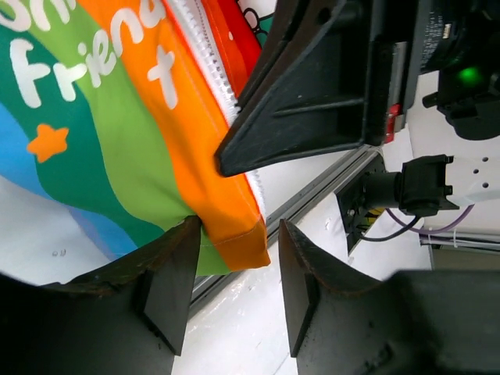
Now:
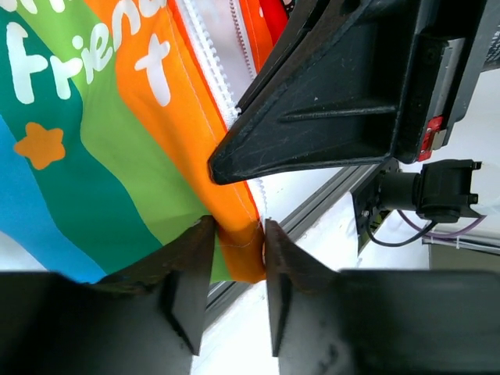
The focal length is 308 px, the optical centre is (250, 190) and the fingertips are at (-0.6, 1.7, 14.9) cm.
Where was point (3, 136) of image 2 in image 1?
[19, 137]
